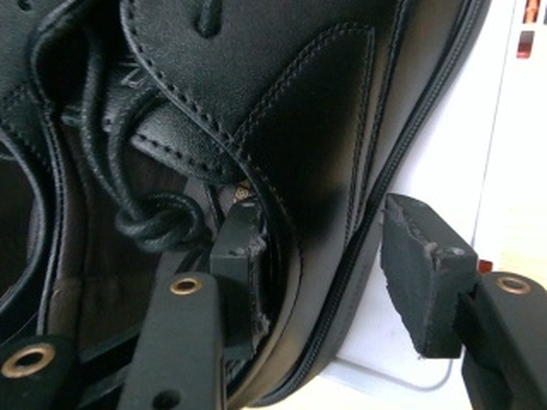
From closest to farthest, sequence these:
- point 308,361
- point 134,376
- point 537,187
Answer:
point 134,376 < point 308,361 < point 537,187

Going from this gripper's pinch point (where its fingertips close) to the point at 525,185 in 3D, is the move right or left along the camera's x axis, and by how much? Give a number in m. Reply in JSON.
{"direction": "right", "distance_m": 0.174}

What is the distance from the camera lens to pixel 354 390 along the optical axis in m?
0.164

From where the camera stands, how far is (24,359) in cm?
6.1

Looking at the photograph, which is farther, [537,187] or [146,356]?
[537,187]

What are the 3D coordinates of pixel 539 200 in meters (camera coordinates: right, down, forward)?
(0.198, -0.003, 0.263)

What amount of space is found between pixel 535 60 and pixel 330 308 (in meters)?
0.257

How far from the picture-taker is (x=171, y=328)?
0.201 feet

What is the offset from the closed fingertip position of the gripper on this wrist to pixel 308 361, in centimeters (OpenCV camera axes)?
(-0.2, 5.4, 3.1)

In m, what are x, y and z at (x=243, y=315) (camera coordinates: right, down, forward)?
(-0.006, 0.023, 0.077)

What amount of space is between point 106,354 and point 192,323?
19 millimetres

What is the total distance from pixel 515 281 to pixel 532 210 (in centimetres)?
24.6

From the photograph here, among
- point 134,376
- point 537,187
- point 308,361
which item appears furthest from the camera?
point 537,187

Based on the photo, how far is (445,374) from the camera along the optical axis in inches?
5.69

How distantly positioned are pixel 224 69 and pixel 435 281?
72mm

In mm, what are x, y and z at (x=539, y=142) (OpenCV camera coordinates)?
(198, -46, 262)

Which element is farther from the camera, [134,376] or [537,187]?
[537,187]

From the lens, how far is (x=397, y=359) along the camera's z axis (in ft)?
0.506

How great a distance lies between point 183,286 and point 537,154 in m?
0.291

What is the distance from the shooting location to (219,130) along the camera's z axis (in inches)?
3.88

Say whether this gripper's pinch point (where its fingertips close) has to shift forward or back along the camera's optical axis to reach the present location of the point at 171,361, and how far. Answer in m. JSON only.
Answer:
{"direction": "back", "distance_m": 0.057}

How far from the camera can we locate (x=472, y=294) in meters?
0.072

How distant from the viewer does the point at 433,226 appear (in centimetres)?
8.1

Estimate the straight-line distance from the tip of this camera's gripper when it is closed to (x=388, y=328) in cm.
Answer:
7.3

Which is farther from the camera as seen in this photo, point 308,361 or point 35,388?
point 308,361

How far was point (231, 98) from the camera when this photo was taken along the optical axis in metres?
0.098
